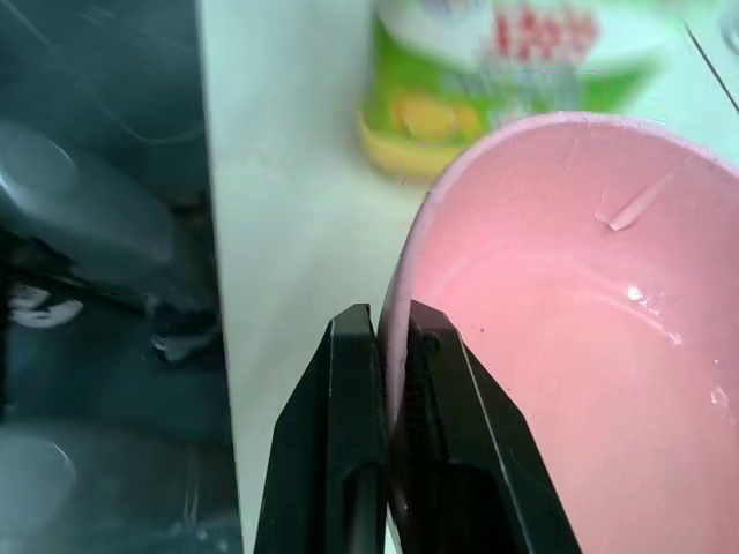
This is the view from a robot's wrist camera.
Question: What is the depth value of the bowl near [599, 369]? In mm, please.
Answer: 139 mm

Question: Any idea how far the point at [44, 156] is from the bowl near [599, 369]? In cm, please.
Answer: 41.0 cm

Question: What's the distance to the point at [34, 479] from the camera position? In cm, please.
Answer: 26.7 cm

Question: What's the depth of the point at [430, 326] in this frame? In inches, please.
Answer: 3.0 in

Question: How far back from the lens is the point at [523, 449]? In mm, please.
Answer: 61 mm

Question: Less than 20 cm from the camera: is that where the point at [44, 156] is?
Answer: no

